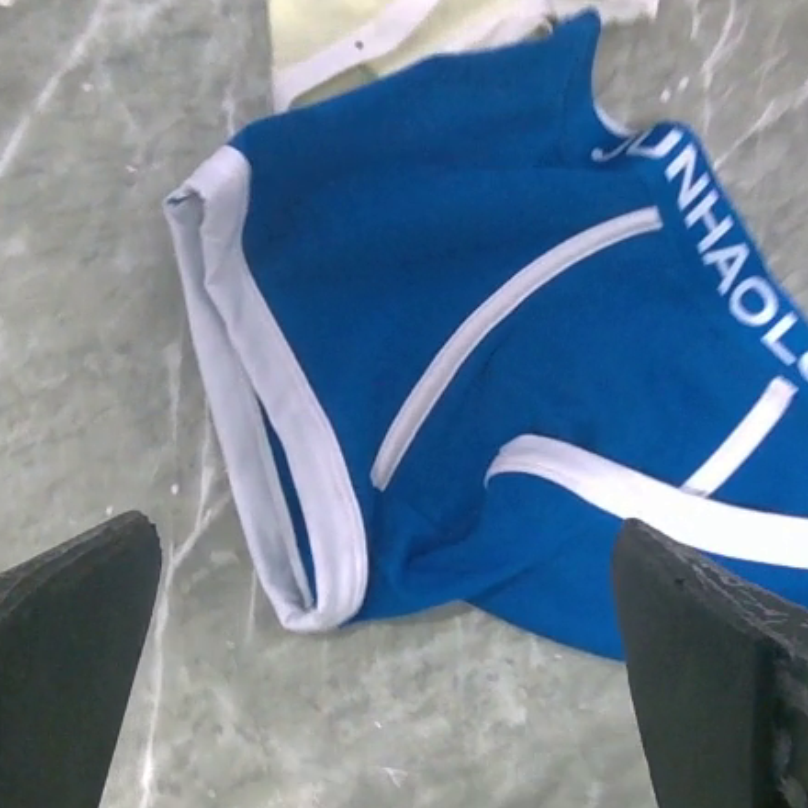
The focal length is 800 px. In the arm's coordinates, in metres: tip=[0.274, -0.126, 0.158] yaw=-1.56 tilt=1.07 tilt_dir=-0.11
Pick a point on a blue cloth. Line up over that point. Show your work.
Blue cloth: at (520, 364)
Going straight down, the gripper lands at: (318, 544)
Offset right in the picture: about 0.074 m
Offset up in the picture: about 0.068 m
Picture right, in the arm's axes = (cos(yaw), sin(yaw)) = (cos(-1.56), sin(-1.56)) = (0.011, -1.000)
Picture up, in the arm's axes = (-sin(yaw), cos(yaw)) = (1.000, 0.011)
Move = offset right * picture right + offset up * picture up = 0.074 * (0.011, -1.000) + 0.068 * (1.000, 0.011) = (0.069, -0.073) m
New position = tip + move = (0.274, -0.126) + (0.069, -0.073) = (0.343, -0.199) m
Length of the move = sqrt(0.069^2 + (-0.073)^2) = 0.100 m
Lined up before moving (within 0.02 m)? 0.100 >= 0.02, so no
